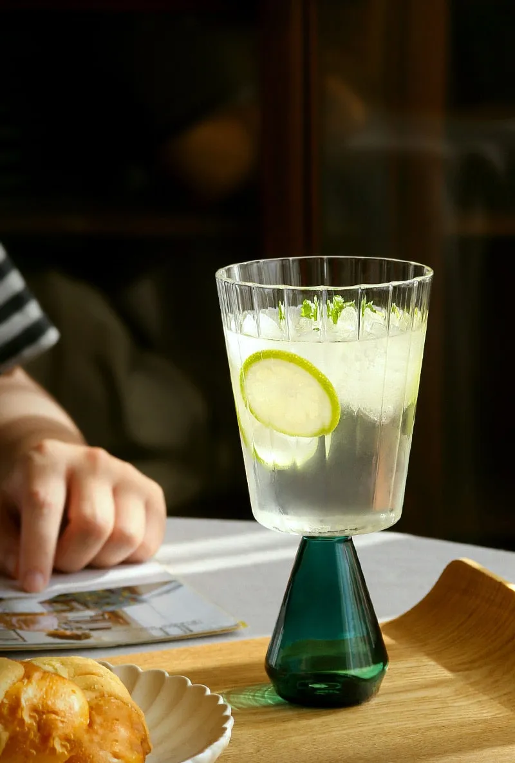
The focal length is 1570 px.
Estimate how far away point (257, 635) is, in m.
0.727
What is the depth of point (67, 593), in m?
0.785
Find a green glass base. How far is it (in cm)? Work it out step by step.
Pixel: (327, 630)
Edge pixels: (326, 706), (327, 538)
Size in pixels = √((327 - 326)² + (706 - 538)²) = 168 px
True size ≈ 6.9 cm
Distance from the camera = focal length · true size / size in pixels = 1570 · 6.9 / 168 = 64.5 cm
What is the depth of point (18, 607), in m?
0.756
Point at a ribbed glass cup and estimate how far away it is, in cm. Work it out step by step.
Pixel: (326, 387)
Edge pixels: (324, 259), (328, 536)
Size in pixels = √((328 - 324)² + (536 - 259)²) = 277 px
True size ≈ 11.0 cm
Distance from the camera = focal length · true size / size in pixels = 1570 · 11.0 / 277 = 62.3 cm
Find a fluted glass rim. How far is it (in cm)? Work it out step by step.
Pixel: (325, 287)
Edge pixels: (215, 275), (433, 273)
Size in pixels = √((433 - 215)² + (275 - 273)²) = 218 px
True size ≈ 8.9 cm
Distance from the camera = focal length · true size / size in pixels = 1570 · 8.9 / 218 = 64.1 cm
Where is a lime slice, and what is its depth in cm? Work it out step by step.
Pixel: (289, 394)
Edge pixels: (243, 363), (336, 425)
Size in pixels = √((336 - 243)² + (425 - 363)²) = 112 px
True size ≈ 4.4 cm
Distance from the camera = focal length · true size / size in pixels = 1570 · 4.4 / 112 = 61.7 cm
